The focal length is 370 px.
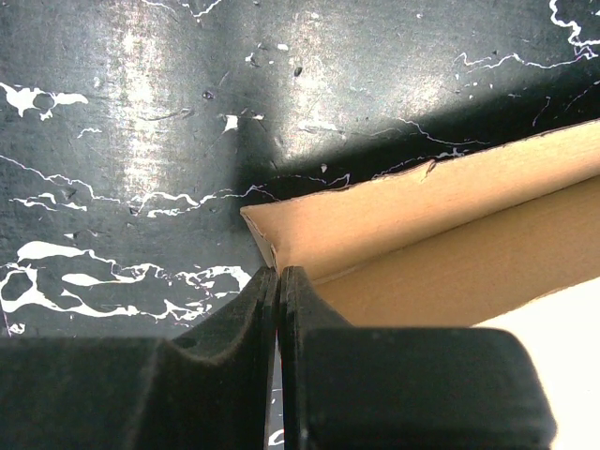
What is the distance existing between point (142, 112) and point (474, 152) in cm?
14.3

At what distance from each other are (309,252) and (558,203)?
4.63 inches

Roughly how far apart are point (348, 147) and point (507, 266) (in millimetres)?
83

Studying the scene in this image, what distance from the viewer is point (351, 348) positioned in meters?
0.035

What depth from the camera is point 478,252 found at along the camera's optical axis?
0.527 feet

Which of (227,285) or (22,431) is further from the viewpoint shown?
(227,285)

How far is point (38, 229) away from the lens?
15.3 cm

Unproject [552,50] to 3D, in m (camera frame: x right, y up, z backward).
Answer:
(0.105, 0.074, -0.151)

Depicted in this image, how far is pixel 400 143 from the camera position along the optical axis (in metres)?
0.160

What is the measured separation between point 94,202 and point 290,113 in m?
0.089

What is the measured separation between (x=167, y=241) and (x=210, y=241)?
1.9 cm

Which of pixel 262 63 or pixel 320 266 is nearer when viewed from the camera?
pixel 262 63

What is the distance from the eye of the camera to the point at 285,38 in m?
0.134

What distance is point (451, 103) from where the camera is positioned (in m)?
0.155

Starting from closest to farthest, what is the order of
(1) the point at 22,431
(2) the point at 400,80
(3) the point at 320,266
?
(1) the point at 22,431
(2) the point at 400,80
(3) the point at 320,266

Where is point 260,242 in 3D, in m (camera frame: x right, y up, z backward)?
(-0.018, -0.006, -0.163)

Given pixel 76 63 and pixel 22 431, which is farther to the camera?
pixel 76 63

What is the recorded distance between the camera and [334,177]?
0.535 ft

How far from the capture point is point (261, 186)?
0.160m

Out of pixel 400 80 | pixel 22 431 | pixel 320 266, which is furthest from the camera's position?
pixel 320 266

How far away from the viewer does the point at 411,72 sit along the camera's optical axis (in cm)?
14.7

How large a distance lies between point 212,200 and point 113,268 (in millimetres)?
57

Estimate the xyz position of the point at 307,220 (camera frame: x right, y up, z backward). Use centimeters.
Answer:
(0.3, 0.3, -15.1)
